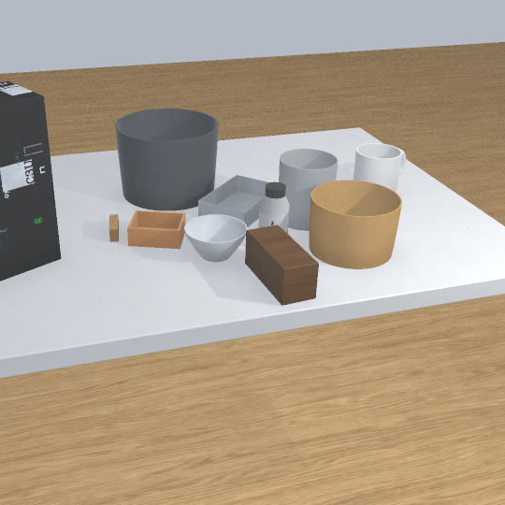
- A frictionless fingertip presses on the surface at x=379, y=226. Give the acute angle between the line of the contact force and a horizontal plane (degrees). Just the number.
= 1
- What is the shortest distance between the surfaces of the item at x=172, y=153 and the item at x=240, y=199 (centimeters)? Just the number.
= 1.9
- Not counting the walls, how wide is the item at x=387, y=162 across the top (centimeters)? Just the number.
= 7.1
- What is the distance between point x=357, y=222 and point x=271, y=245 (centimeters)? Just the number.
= 12.4
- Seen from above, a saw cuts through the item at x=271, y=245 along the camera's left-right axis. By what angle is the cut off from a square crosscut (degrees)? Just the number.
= 25
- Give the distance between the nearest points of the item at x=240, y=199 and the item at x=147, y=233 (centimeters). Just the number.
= 4.6
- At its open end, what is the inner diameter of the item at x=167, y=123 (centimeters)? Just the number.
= 16.6
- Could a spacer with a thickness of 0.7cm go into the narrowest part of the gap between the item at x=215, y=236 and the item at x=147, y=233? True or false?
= true
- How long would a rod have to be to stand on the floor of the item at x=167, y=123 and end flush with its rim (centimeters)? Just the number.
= 11.7
